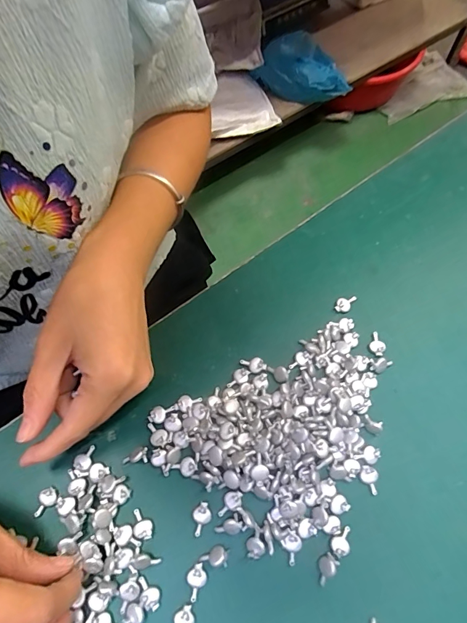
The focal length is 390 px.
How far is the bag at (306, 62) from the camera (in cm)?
109.3
